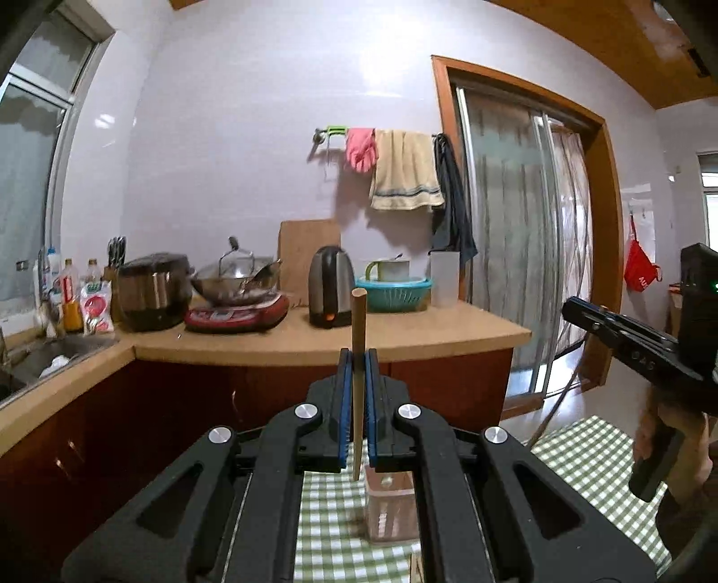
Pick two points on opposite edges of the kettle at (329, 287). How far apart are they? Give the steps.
Real size ≈ 13.5 cm
Opposite edges: (308, 287), (354, 287)
Size in the image = 354 - 308 = 46 px
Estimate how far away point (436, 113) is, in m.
1.103
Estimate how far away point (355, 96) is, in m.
1.065
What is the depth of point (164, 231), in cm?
106.3
